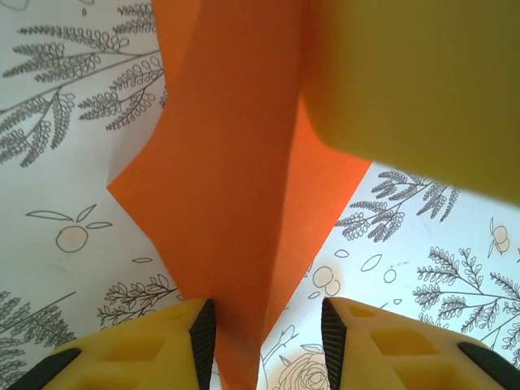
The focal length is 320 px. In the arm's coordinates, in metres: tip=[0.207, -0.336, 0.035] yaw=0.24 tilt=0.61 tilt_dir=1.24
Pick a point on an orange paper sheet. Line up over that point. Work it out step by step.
Orange paper sheet: pixel (237, 194)
Spot straight below the gripper: (249, 295)
Gap right in the image ≈ -0.005 m
Gap up in the image ≈ 0.035 m
Image right, in the arm's axes = (cos(yaw), sin(yaw)) = (cos(0.24), sin(0.24)) = (0.971, 0.238)
Image up, in the arm's axes = (-sin(yaw), cos(yaw)) = (-0.238, 0.971)
Move = gap right × image right + gap up × image up = -0.005 × (0.971, 0.238) + 0.035 × (-0.238, 0.971) = (-0.013, 0.033) m
Target = tip + move = (0.207, -0.336) + (-0.013, 0.033) = (0.194, -0.303) m
Length of the move = √((-0.013)² + 0.033²) = 0.035 m
Already lined up (within 0.02 m)? 0.035 ≥ 0.02, so no
